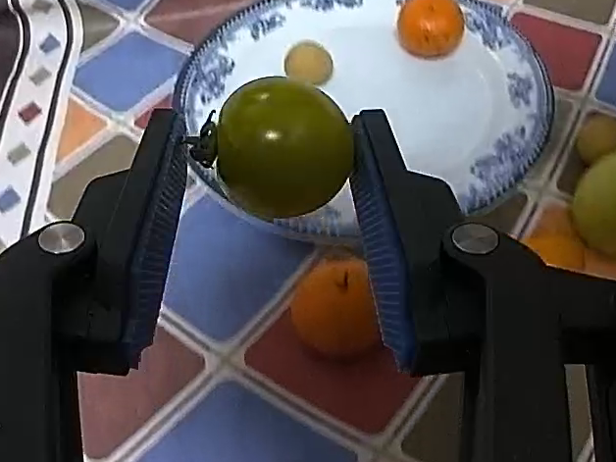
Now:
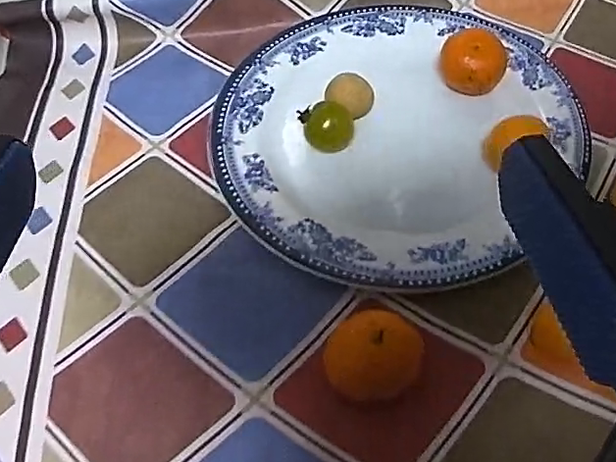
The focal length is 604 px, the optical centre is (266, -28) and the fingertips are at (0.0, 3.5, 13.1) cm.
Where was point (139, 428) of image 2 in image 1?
[110, 395]
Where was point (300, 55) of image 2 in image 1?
[260, 30]
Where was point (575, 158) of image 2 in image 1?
[539, 110]
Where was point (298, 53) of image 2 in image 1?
[258, 28]
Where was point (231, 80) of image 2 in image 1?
[192, 57]
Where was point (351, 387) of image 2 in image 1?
[321, 340]
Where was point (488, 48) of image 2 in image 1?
[443, 10]
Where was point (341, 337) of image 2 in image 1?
[308, 292]
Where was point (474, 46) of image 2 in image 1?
[428, 8]
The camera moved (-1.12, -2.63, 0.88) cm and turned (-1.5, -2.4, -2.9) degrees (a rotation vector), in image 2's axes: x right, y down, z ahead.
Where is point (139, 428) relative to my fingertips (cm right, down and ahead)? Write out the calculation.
In image 1: (110, 395)
Lens distortion: too large to triangulate
Depth by eye ~ 20.1 cm
Right of the camera ~ -5.4 cm
Down from the camera ~ 19.6 cm
From the fingertips = (right, down, depth) - fingertips = (-5.4, 19.6, 20.1) - (0.0, 3.5, 13.1) = (-5.4, 16.1, 7.0) cm
Between the fingers? no
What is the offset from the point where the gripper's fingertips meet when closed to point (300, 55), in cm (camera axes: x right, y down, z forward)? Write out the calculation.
In image 1: (260, 30)
Lens distortion: small
Without the rotation = (260, 30) rotated by (1.5, 2.4, 2.9) degrees = (283, 14)
Parallax in y = 14 - 55 = -41 px
Pixels from centre = 14 - (-28) = 42 px
Depth = (focal length * move down - pixels from centre * move ahead) / parallax = (604 * (-2.63) - 42 * 0.88) / (-41) = (-1588.52 - 36.96) / (-41) = -1625.48 / (-41) = 39.6 cm
Right of the camera = (x - centre x) * depth / focal length = (300 - 266) * 39.6 / 604 = 2.2 cm
Down from the camera = (y - centre y) * depth / focal length = (55 - (-28)) * 39.6 / 604 = 5.4 cm
From the fingertips = (right, down, depth) - fingertips = (2.2, 5.4, 39.6) - (0.0, 3.5, 13.1) = (2.2, 1.9, 26.5) cm
Between the fingers? no
